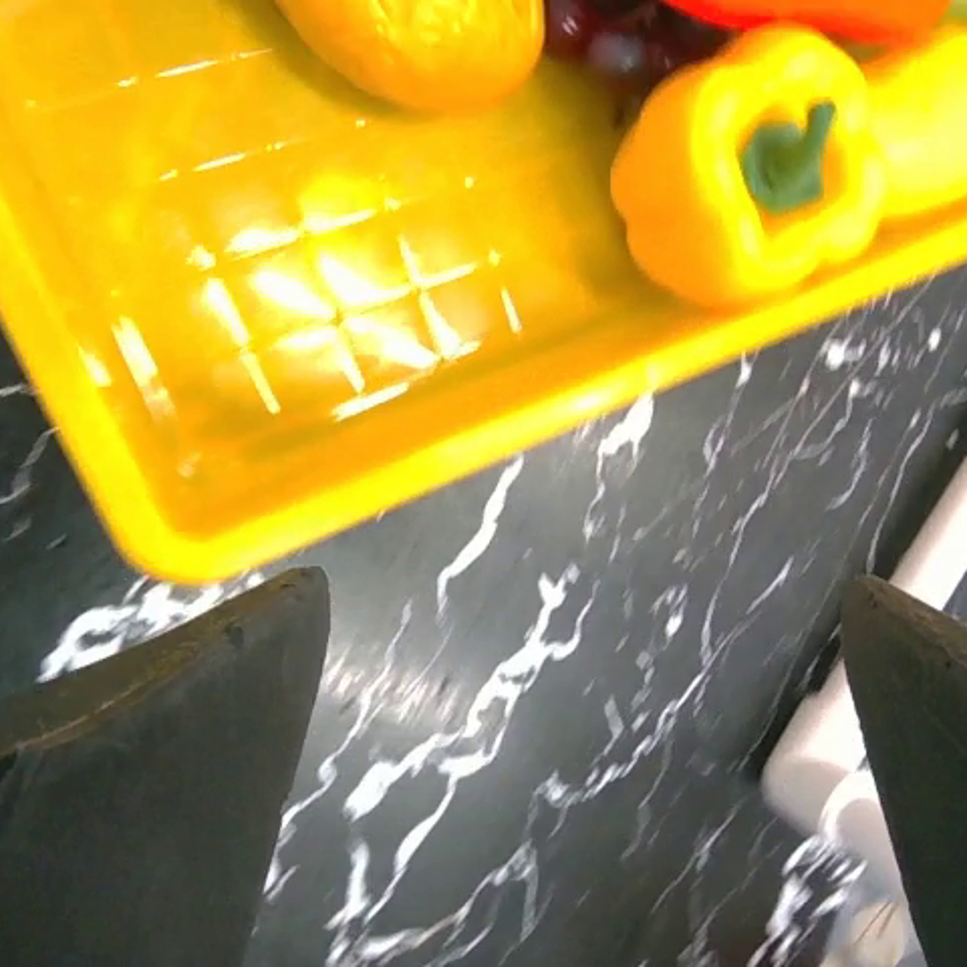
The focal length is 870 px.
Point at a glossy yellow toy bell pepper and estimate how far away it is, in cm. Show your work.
Pixel: (744, 170)
Opposite edges: (619, 212), (870, 124)
Size in the image = √((870 - 619)² + (212 - 124)²) = 266 px
Real size ≈ 7.7 cm
Depth = focal length × real size / size in the image = 870 × 7.7 / 266 = 25.2 cm
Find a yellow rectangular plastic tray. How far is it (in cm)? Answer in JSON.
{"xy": [323, 297], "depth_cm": 27.2}
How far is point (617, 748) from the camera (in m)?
0.354
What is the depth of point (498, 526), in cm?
31.5
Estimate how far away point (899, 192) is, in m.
0.297
